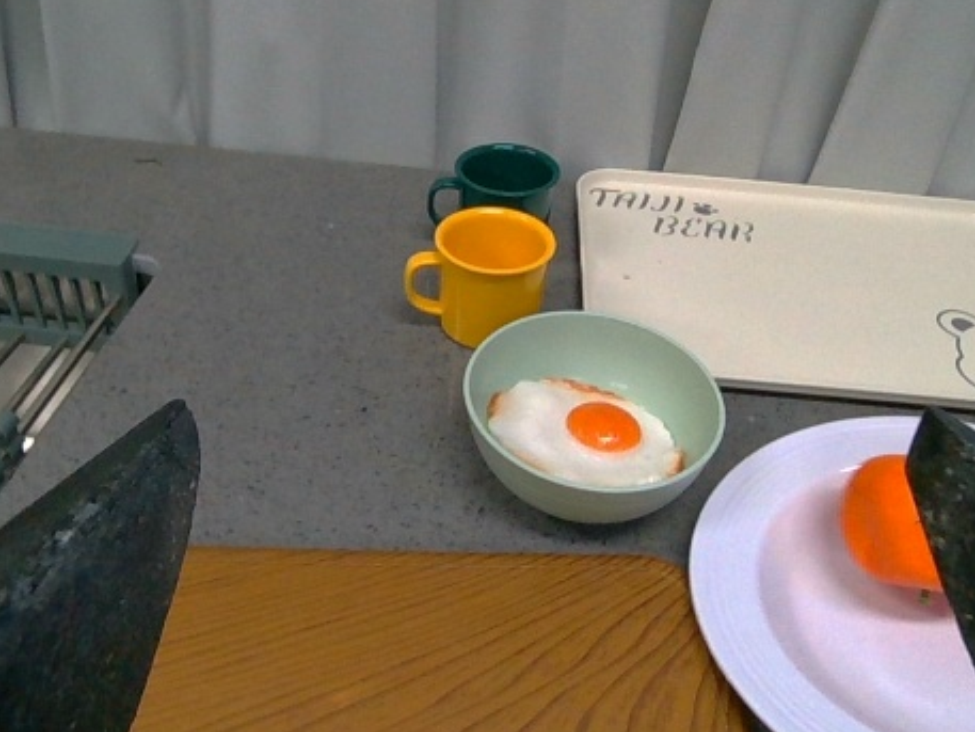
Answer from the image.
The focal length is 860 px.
**How far does the arm still need to advance before the fingertips are even with the plate at (856, 671)? Use cm. Round it. Tell me briefly.**
Roughly 15 cm.

**sideways and vertical correction to aim the gripper at the plate at (856, 671)? Use cm. Round it. Answer in a sentence.**
Translate 16 cm to the right and 27 cm down.

